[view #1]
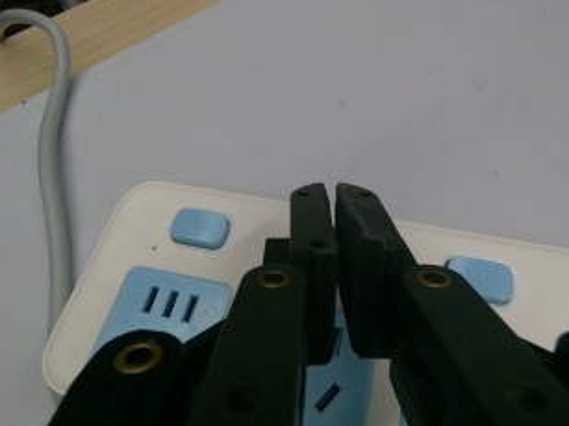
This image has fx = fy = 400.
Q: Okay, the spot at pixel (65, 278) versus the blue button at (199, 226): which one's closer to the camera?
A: The blue button at (199, 226).
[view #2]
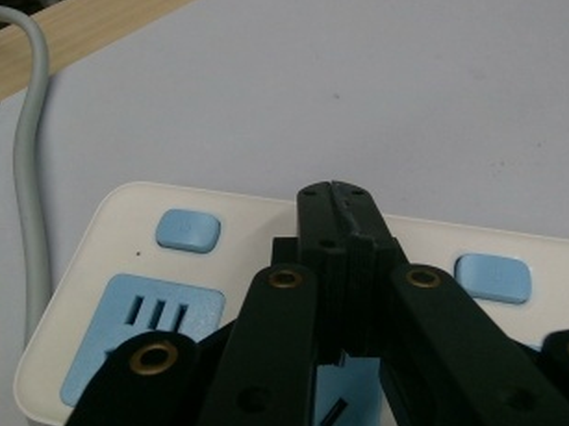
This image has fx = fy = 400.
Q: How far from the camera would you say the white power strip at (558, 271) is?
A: Around 10.1 centimetres.
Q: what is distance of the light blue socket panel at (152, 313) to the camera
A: Around 10.7 centimetres.
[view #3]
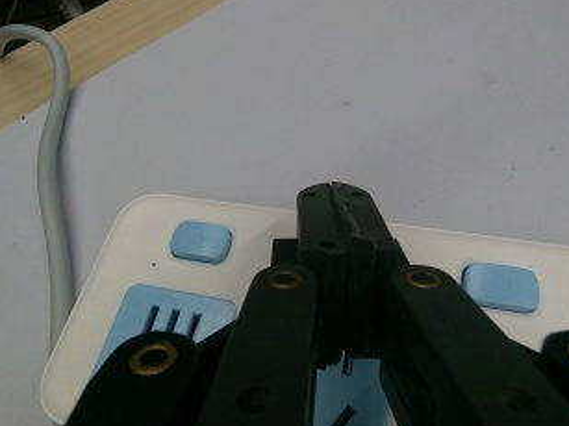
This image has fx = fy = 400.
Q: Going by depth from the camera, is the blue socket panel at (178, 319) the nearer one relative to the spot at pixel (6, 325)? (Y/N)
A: Y.
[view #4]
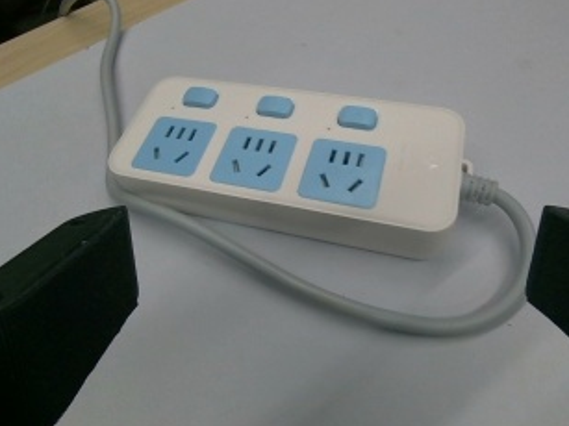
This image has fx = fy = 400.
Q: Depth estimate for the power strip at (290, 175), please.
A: Around 18.2 centimetres.
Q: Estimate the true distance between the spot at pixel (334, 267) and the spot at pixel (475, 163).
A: Around 9.4 centimetres.
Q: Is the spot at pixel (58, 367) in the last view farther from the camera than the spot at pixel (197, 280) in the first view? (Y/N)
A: N.
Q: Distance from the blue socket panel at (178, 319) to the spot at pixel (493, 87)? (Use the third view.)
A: Around 16.1 centimetres.
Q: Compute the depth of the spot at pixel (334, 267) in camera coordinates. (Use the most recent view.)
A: Around 18.6 centimetres.
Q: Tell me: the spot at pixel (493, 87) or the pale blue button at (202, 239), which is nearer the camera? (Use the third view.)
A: The pale blue button at (202, 239).
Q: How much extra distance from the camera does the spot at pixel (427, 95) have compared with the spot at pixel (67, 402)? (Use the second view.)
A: Around 7.7 centimetres.
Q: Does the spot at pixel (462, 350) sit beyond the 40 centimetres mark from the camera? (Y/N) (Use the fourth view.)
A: N.
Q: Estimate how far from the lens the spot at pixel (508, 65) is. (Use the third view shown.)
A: Around 17.9 centimetres.
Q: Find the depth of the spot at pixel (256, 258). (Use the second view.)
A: Around 11.2 centimetres.
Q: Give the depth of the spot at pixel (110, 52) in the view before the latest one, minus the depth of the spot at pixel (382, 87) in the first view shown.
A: 6.5 centimetres.
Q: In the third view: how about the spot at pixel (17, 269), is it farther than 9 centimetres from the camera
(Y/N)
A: Y.
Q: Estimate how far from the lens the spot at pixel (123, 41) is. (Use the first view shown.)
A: Around 25.8 centimetres.
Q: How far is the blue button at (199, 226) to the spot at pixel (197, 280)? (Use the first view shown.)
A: Around 1.7 centimetres.
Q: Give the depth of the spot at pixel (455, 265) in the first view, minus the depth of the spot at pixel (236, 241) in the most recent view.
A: -8.8 centimetres.
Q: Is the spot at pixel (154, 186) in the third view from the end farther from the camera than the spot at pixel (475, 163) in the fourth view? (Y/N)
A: N.
